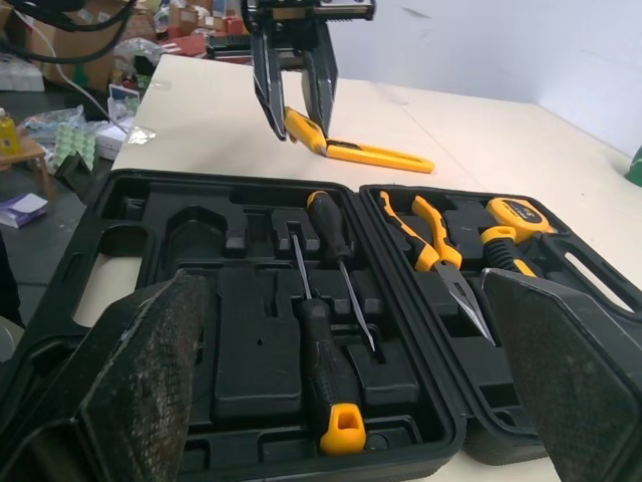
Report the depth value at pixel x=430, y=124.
Depth: 61.8 cm.

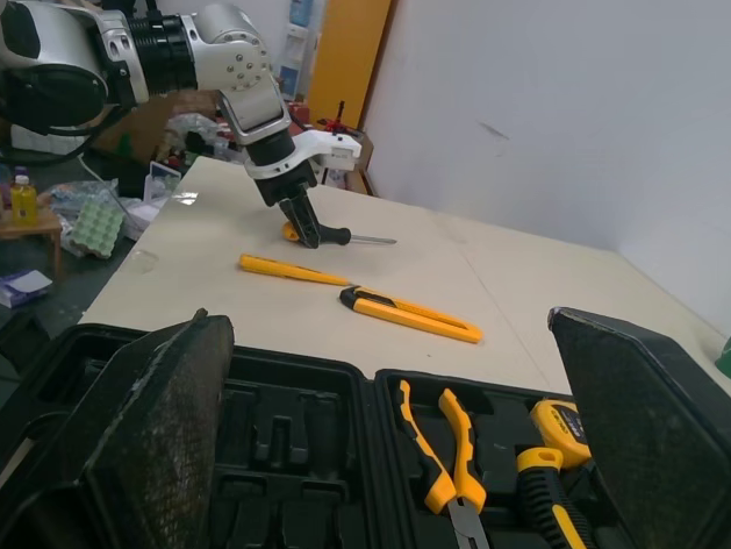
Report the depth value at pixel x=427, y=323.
Depth: 43.7 cm.

